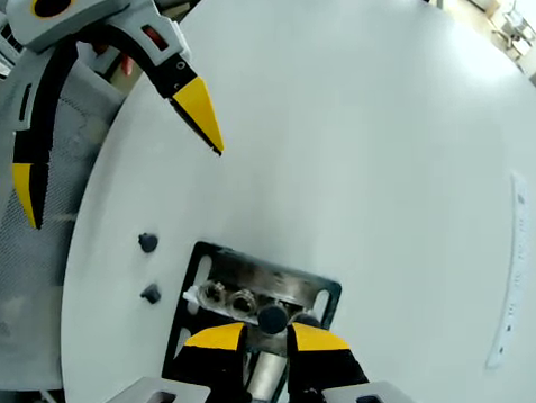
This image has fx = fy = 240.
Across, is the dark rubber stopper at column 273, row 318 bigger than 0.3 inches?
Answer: yes
